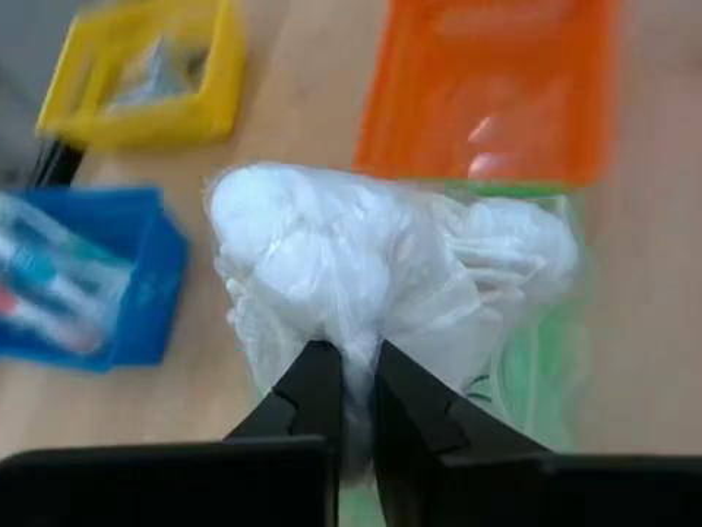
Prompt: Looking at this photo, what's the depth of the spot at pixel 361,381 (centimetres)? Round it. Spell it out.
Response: nine centimetres

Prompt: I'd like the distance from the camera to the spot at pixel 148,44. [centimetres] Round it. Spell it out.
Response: thirty-nine centimetres

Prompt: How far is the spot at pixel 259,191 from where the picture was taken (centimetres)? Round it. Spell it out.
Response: eleven centimetres

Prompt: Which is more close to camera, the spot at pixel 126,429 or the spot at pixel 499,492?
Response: the spot at pixel 499,492

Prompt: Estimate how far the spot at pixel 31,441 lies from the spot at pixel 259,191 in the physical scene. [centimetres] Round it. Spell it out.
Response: thirty-one centimetres

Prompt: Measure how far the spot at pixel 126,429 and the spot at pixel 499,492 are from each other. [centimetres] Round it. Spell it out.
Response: thirty centimetres

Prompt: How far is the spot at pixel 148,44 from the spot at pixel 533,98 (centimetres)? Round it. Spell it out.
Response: thirty-one centimetres

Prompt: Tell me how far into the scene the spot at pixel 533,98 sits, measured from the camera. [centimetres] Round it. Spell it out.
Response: twenty-nine centimetres

